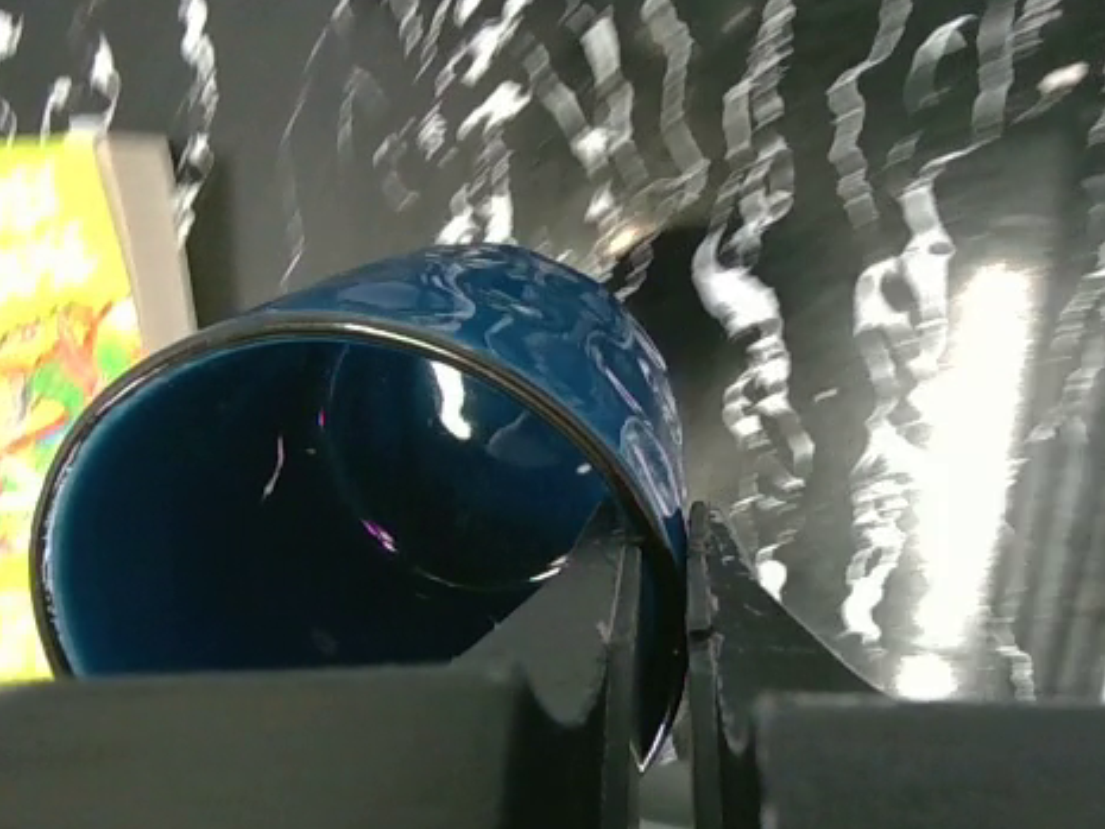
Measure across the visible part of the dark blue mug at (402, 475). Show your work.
True size: about 7.9 cm
Edge pixels: (70, 432), (682, 512)
Size in the image = sqrt((682 - 70)^2 + (512 - 432)^2) = 617 px
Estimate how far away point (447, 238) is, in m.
0.320
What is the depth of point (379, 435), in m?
0.186
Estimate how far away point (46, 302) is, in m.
0.315
